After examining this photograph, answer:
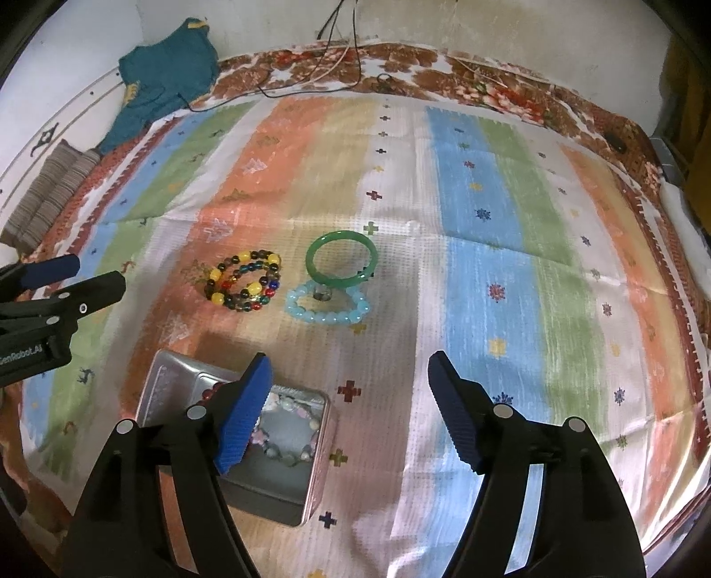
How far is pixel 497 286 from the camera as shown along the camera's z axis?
0.264m

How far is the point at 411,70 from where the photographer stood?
1.811 feet

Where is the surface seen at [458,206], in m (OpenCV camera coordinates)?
(0.133, -0.107, 0.320)

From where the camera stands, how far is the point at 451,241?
0.285 metres

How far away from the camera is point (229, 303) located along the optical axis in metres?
0.258

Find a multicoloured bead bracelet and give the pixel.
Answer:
[245,285]

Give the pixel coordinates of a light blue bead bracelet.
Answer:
(329, 305)

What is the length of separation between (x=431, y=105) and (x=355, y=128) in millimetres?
218

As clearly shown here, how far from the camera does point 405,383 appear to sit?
21.7 cm

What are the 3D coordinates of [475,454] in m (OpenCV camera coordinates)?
(0.036, 0.049, 0.065)

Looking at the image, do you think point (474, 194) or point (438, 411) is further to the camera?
point (474, 194)

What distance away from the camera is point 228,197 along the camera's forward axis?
1.106ft

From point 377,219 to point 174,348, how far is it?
0.261 m

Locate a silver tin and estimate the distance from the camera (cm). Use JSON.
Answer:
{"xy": [169, 378], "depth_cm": 17.7}

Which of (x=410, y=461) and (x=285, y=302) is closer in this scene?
(x=410, y=461)

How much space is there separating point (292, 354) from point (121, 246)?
0.331 metres

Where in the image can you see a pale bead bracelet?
(289, 434)

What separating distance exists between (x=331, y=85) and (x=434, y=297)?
59.1 cm

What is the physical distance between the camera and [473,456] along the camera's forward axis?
0.066m

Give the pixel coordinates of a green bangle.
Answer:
[342,262]

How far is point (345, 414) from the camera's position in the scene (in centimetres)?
21.0

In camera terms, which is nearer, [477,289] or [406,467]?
[406,467]
